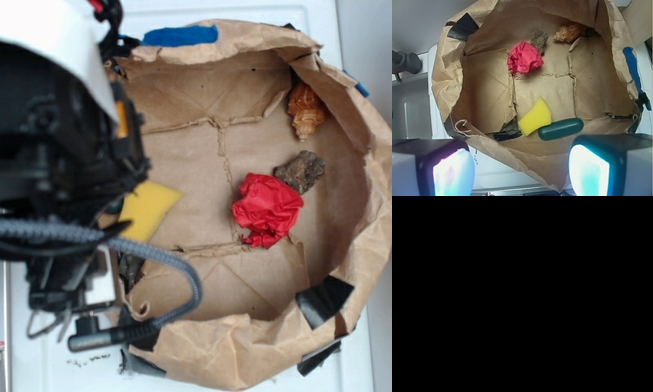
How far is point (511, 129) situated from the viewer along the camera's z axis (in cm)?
22.9

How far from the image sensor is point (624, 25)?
0.435ft

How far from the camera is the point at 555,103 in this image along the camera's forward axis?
235mm

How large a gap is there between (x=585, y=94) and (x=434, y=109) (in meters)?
0.285

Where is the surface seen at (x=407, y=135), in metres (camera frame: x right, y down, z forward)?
(-0.292, 0.096, 0.339)

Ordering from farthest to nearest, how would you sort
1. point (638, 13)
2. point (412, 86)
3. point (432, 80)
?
point (412, 86), point (638, 13), point (432, 80)

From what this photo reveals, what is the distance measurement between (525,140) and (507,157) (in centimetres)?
11.1

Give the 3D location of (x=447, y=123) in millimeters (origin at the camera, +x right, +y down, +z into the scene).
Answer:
(-68, 23, 130)

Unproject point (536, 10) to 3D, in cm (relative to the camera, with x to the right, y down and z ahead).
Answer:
(3.5, -14.8, 21.5)

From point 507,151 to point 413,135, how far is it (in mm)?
349

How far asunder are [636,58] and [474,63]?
0.248 meters

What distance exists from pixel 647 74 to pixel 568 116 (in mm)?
185

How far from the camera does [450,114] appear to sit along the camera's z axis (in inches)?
4.99

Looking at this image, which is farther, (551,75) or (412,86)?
(412,86)

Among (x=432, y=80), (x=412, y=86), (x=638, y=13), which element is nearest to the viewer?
(x=432, y=80)

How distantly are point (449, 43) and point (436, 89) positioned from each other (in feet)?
0.184

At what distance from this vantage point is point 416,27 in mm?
226

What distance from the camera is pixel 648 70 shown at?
0.237 metres

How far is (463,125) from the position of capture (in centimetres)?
12.3

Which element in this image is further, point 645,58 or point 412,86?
point 412,86

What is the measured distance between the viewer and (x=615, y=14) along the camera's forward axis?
0.133 m

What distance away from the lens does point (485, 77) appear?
0.254 m
